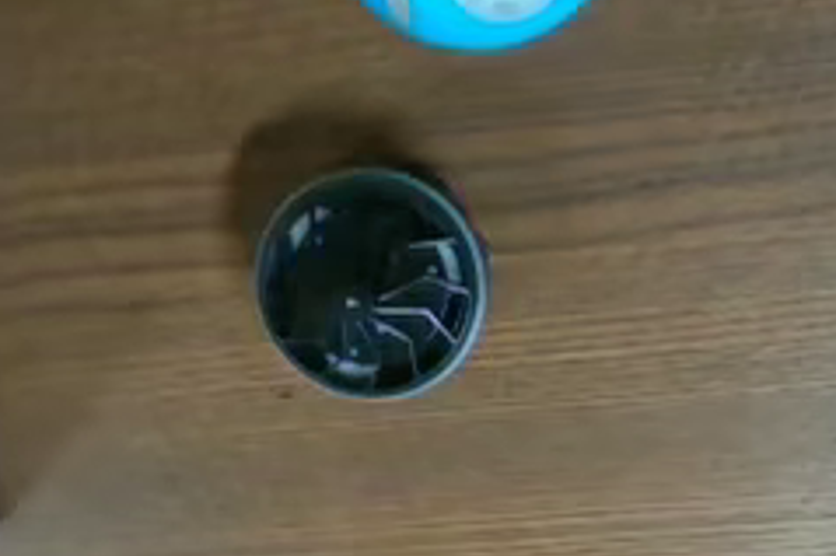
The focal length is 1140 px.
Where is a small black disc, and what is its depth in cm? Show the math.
Location: (365, 281)
Edges: (253, 281), (487, 281)
Apparent span = 487 - 253 = 234 px
Real span ≈ 5.3 cm
Distance from the camera = focal length · real span / apparent span = 1140 · 5.3 / 234 = 25.8 cm
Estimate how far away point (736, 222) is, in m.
0.263
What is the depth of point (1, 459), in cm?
30.2
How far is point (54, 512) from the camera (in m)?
0.303
